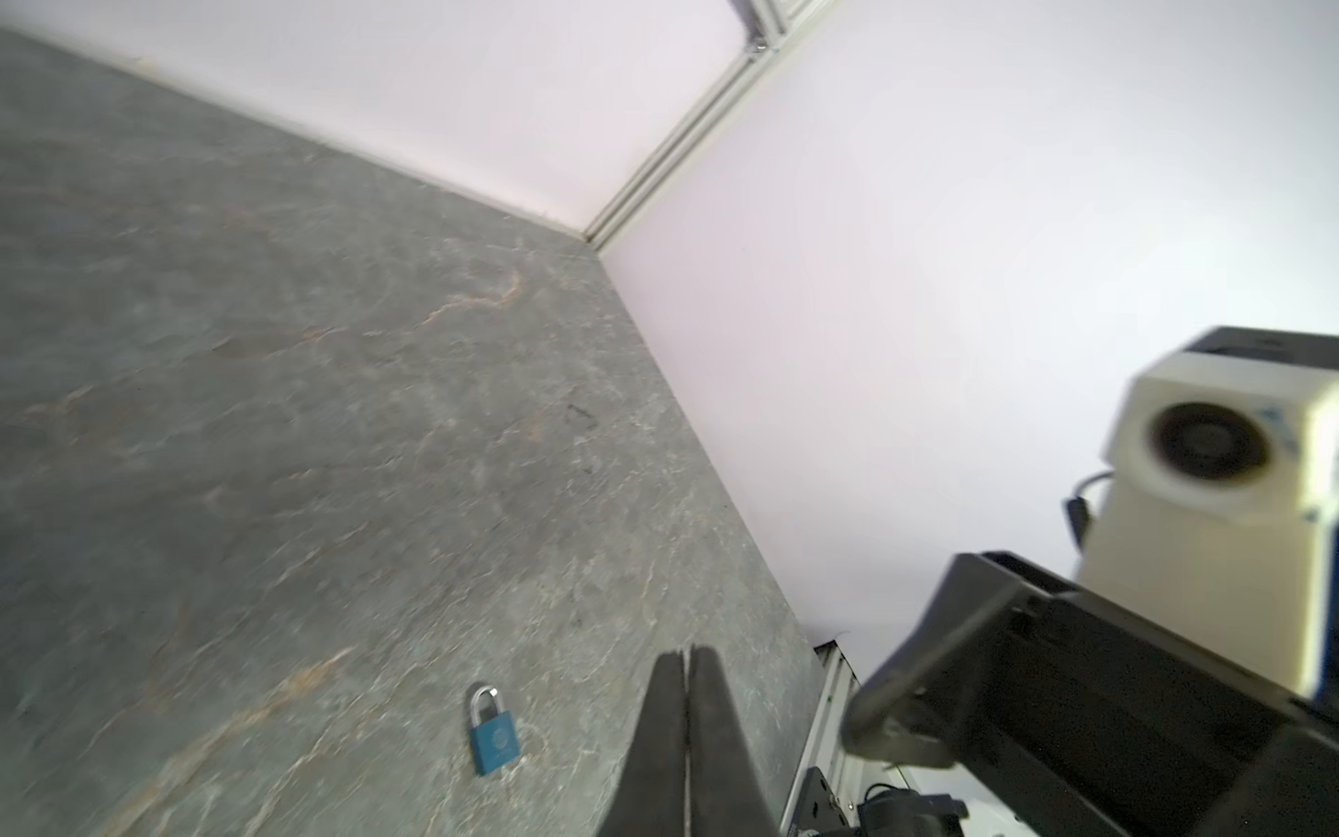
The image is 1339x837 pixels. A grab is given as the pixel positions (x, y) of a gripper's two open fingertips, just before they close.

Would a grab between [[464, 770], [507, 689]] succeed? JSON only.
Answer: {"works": false, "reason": "slips"}

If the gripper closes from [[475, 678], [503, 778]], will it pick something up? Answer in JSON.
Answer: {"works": true}

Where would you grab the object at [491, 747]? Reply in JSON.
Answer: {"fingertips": [[451, 746], [519, 710]]}

